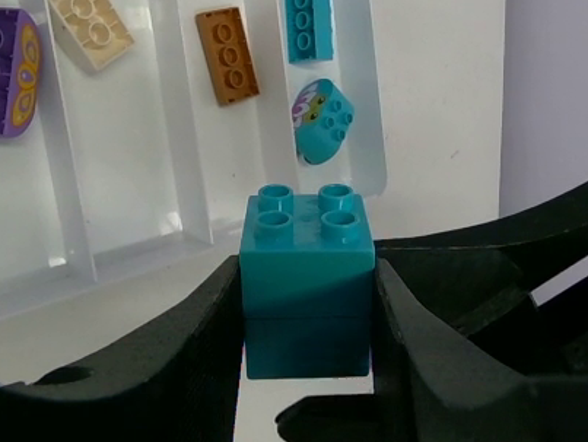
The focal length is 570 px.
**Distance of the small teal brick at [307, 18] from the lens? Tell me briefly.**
Somewhere near 43.6 cm.

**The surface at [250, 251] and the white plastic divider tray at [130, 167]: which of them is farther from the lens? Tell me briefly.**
It would be the white plastic divider tray at [130, 167].

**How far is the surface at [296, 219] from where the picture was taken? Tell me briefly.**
It's roughly 14.5 cm from the lens.

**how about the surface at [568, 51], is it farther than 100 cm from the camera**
nope

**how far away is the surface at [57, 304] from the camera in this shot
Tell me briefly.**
About 34.5 cm.

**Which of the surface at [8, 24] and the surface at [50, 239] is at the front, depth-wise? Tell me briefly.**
Pretty sure it's the surface at [8, 24].

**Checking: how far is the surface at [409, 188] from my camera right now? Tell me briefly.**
58.9 cm from the camera.

